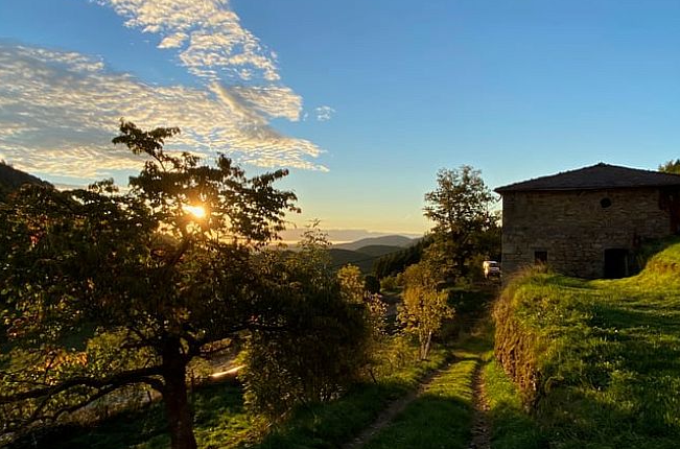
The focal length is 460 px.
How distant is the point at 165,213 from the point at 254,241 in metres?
2.67

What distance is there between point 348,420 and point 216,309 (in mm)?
4547

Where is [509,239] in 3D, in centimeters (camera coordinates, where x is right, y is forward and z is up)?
(1082, 2970, -99)

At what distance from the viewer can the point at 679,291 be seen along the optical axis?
14.3 meters

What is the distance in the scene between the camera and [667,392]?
7.07m

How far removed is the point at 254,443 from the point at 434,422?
4.74 metres

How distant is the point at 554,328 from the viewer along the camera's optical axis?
11565mm

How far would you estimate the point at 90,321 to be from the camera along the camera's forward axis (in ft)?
37.7

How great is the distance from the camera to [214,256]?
43.1 ft

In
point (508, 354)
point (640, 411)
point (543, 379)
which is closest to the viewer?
point (640, 411)

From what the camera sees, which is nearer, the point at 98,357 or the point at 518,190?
the point at 98,357

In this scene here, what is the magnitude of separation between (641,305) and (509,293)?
764cm

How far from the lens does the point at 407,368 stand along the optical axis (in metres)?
23.5

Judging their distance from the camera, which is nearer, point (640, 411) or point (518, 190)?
point (640, 411)

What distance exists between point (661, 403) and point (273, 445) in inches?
269

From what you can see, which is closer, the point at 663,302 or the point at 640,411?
the point at 640,411

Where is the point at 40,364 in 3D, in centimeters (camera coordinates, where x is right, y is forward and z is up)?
(-840, 1239, -394)

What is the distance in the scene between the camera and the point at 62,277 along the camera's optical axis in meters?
10.3

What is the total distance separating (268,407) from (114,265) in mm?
7419

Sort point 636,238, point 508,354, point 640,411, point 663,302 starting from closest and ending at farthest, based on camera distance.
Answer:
point 640,411 < point 663,302 < point 508,354 < point 636,238

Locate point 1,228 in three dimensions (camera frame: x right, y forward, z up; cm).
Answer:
(-770, 1010, -9)

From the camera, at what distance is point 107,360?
13541 millimetres

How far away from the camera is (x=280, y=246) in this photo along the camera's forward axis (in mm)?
14836
